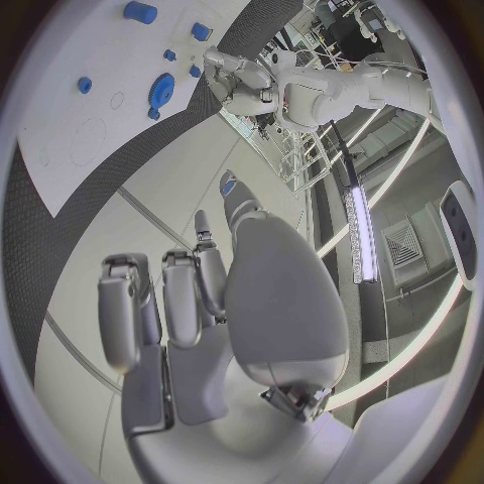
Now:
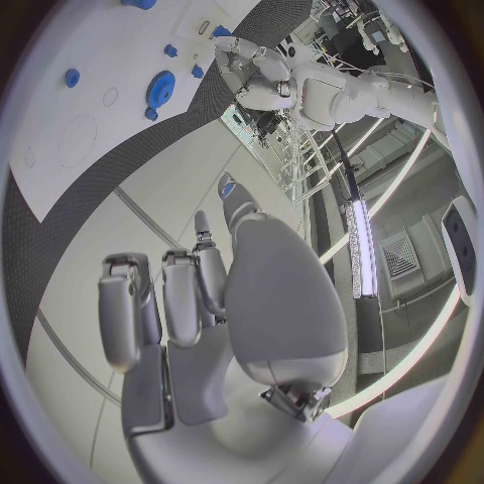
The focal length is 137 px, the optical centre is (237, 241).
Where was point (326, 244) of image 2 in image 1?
[328, 233]
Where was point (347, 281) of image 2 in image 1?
[349, 269]
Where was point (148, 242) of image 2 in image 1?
[153, 238]
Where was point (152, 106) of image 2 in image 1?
[155, 106]
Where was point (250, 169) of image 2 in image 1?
[250, 162]
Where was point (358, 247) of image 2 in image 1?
[358, 235]
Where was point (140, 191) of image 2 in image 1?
[143, 189]
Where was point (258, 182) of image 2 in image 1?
[259, 173]
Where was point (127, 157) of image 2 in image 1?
[132, 155]
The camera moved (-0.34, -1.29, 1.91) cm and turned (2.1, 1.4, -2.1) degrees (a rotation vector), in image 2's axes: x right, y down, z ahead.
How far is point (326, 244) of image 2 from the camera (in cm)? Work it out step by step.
Same point in image 1: (328, 233)
Lens distortion: too large to triangulate
Depth ≈ 218.0 cm
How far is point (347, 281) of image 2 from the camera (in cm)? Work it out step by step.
Same point in image 1: (349, 269)
Lens distortion: too large to triangulate
Depth ≈ 163.8 cm
